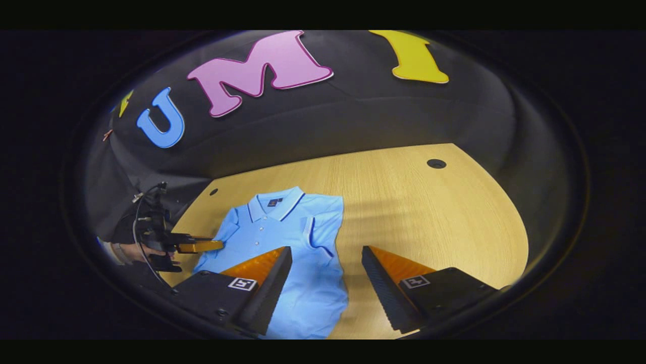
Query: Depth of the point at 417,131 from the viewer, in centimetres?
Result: 44.9 centimetres
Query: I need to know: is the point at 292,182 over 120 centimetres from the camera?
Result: no
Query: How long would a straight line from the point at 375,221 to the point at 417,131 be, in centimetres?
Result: 38.2 centimetres
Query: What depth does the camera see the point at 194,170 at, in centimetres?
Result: 61.4 centimetres
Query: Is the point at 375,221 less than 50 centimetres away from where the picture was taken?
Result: yes
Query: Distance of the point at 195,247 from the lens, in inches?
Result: 10.0 inches
